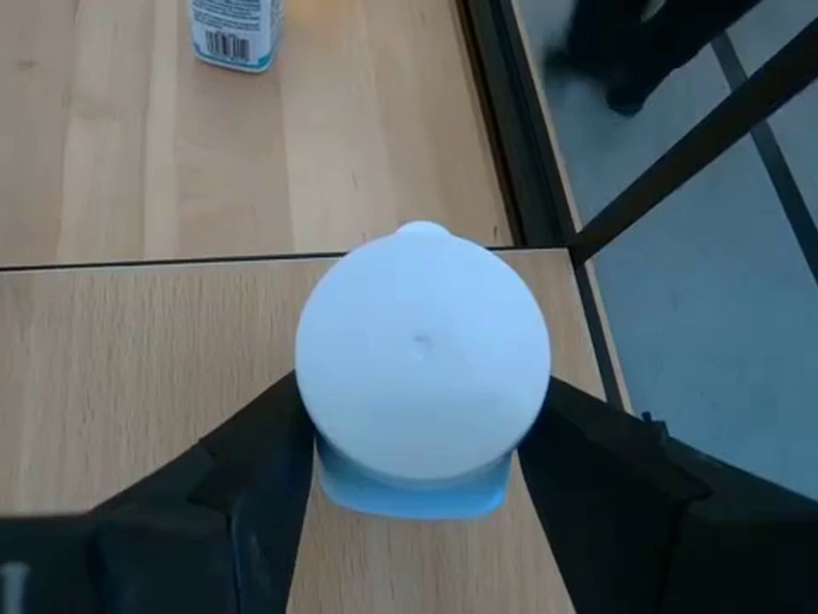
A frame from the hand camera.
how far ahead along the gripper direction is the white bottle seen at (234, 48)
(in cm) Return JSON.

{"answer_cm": 18}

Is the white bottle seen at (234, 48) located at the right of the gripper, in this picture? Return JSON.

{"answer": false}

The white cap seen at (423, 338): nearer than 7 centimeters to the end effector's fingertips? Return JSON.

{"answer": true}

